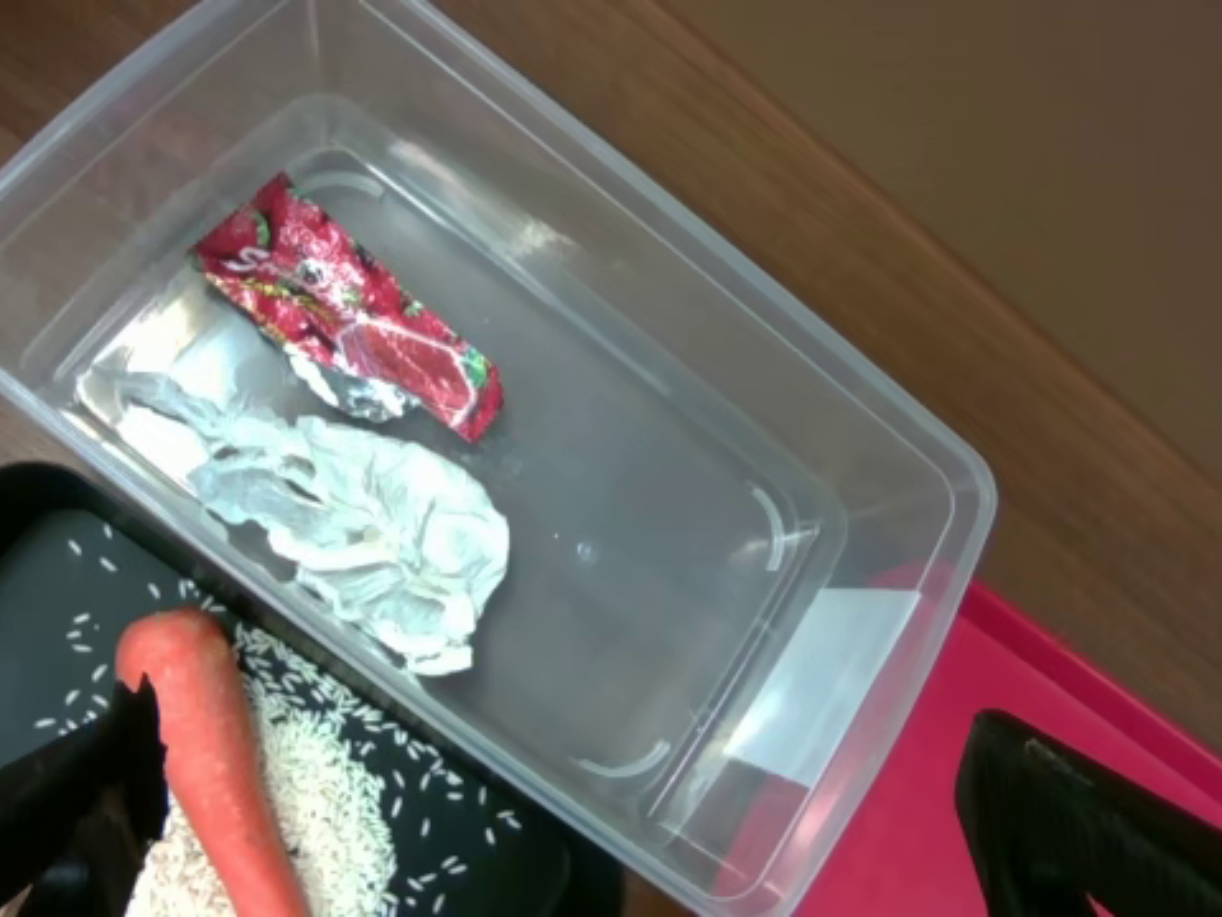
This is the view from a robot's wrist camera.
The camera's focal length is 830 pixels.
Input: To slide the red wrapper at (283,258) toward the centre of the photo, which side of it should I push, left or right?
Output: left
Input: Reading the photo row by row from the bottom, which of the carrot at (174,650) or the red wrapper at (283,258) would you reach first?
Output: the carrot
